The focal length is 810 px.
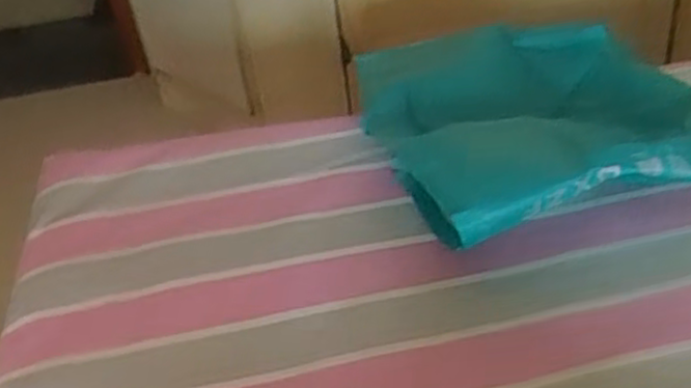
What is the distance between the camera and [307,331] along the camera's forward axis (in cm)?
69.3

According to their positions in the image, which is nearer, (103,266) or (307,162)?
(103,266)

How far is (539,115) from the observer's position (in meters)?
0.82

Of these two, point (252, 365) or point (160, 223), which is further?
point (160, 223)

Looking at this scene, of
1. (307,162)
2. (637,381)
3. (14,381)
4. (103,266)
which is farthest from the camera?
(307,162)

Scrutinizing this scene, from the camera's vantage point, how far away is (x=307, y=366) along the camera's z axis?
0.67 metres

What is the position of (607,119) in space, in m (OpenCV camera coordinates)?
(0.276, -0.078, 0.848)

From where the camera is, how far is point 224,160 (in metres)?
0.90

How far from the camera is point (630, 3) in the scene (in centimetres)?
157.3

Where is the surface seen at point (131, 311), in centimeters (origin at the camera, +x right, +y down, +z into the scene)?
(-19.5, 10.7, 73.9)

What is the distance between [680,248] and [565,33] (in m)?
0.32

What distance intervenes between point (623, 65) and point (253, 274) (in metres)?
0.46

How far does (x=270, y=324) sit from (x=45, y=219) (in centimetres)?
33.0

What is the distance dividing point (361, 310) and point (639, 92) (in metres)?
0.39

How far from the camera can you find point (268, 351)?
2.232 feet

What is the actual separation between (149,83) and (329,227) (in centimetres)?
136.8

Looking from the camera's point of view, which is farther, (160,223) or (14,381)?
(160,223)

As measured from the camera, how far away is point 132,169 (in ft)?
2.96

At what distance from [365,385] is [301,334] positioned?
75mm

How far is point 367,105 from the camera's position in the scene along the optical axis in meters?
0.92

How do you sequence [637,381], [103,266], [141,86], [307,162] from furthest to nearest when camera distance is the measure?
[141,86] → [307,162] → [103,266] → [637,381]

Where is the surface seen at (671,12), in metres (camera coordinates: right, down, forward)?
(0.636, -0.353, 1.570)

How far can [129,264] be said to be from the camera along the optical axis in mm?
791
